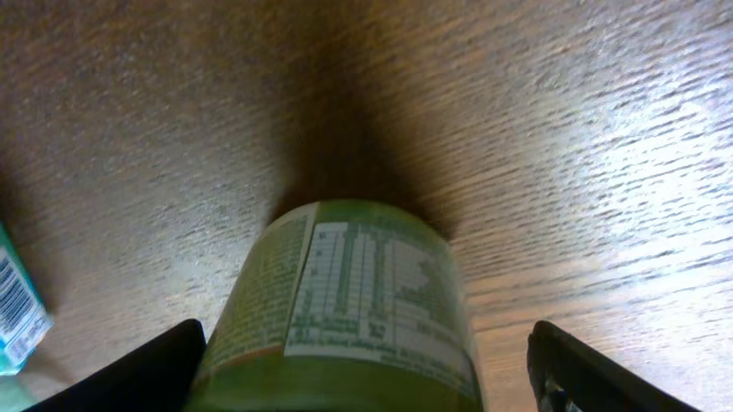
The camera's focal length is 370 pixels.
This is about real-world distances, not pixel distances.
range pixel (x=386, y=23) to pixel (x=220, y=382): 7.9 cm
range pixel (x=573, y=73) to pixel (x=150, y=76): 9.9 cm
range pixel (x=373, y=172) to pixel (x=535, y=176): 4.3 cm
